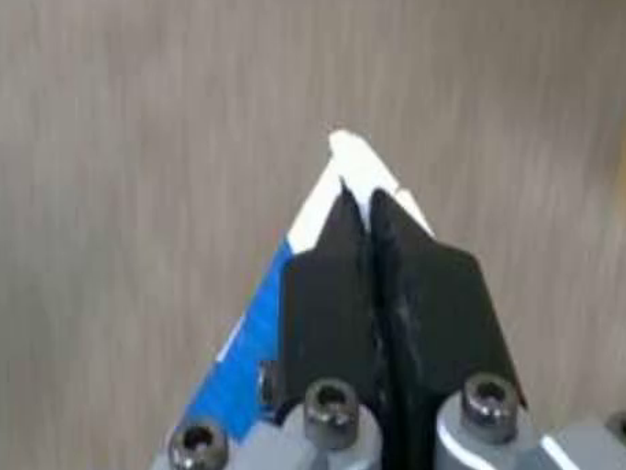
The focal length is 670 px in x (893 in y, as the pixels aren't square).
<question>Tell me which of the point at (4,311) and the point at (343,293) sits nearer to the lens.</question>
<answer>the point at (343,293)</answer>
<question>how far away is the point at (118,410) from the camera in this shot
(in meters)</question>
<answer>approx. 0.391m</answer>
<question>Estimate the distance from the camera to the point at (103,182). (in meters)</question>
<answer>approx. 0.456m</answer>
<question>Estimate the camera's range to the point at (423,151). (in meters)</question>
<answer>approx. 0.452m</answer>
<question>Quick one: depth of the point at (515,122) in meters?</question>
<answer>approx. 0.460m</answer>
